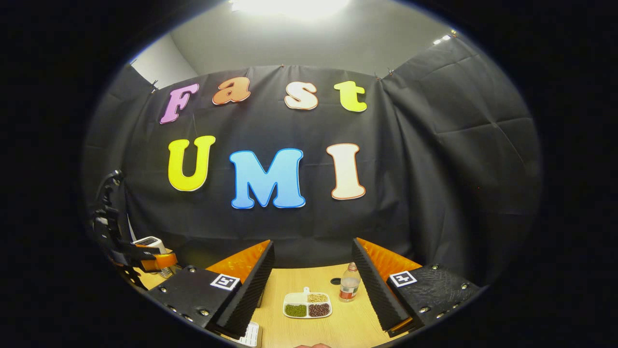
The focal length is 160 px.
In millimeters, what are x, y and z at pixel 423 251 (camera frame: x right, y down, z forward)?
(576, 423, 534)

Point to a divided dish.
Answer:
(307, 309)

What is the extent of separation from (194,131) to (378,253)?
881 millimetres

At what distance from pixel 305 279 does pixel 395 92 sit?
48.18 inches

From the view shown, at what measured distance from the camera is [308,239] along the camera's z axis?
662 mm

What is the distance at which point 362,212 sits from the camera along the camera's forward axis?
701mm

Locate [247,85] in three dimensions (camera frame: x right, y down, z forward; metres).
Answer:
(-0.343, -0.577, 0.660)

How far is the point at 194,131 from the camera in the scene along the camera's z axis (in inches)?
23.36

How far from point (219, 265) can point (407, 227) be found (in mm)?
899

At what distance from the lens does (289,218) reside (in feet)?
2.200

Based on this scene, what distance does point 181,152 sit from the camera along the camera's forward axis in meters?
0.575

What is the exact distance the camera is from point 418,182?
0.625 m

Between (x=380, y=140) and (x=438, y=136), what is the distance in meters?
0.332

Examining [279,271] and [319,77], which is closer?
[279,271]

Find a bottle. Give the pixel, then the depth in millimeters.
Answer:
(348, 288), 342 millimeters

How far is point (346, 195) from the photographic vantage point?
70.3 cm

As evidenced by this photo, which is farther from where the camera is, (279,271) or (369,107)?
(369,107)

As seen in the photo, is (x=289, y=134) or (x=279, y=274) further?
(x=289, y=134)

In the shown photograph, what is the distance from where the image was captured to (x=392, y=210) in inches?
27.82
